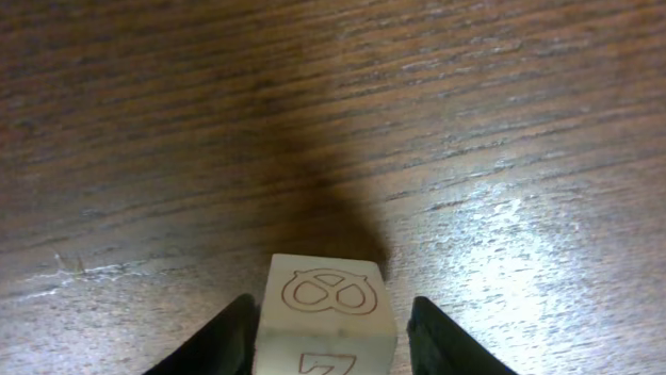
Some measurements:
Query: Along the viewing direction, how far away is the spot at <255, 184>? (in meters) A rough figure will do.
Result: Approximately 0.09 meters.
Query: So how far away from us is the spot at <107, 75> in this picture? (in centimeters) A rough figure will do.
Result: It's roughly 8 centimeters from the lens.
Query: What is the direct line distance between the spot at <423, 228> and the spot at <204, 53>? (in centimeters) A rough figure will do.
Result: About 7 centimeters, straight-line.
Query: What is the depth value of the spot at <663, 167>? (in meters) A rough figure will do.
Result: About 0.10 meters.
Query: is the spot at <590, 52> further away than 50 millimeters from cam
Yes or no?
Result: yes
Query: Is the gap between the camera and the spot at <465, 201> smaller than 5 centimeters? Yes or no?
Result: no
